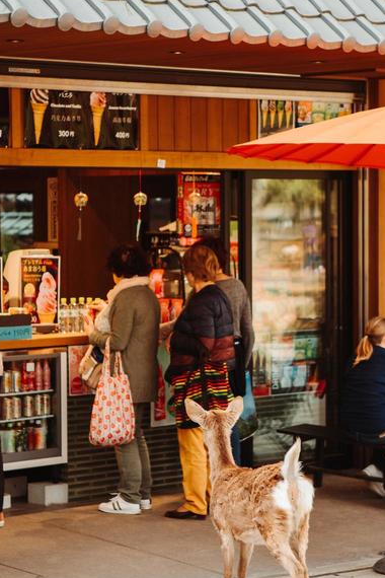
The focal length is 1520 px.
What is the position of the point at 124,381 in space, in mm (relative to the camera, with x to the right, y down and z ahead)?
(-475, 644, 10598)

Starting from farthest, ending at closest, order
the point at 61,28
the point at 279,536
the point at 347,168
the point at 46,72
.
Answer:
the point at 347,168
the point at 46,72
the point at 61,28
the point at 279,536

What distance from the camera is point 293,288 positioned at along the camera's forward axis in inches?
489

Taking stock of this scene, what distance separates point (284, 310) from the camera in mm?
12396

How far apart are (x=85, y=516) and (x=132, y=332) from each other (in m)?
1.35

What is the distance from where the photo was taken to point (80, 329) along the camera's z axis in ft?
36.8

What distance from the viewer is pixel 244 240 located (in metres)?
12.0

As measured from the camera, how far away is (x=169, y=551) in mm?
9689

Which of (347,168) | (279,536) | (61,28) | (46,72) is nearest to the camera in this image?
(279,536)

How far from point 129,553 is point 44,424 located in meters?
1.71

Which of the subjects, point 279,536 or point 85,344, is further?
point 85,344

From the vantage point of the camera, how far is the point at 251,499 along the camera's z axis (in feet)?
23.9

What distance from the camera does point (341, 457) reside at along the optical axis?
499 inches

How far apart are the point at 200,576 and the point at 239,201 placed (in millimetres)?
3853

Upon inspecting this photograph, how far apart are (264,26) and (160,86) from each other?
5.83 feet

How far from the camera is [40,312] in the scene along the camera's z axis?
10997 mm

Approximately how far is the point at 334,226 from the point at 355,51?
2.83m

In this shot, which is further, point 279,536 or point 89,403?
point 89,403

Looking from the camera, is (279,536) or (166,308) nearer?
(279,536)

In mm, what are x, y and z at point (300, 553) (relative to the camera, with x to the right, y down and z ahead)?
(516, 1262, 7282)

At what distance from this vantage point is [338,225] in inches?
499

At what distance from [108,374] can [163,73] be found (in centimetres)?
227

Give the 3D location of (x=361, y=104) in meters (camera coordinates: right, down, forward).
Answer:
(1.39, -1.51, 12.50)
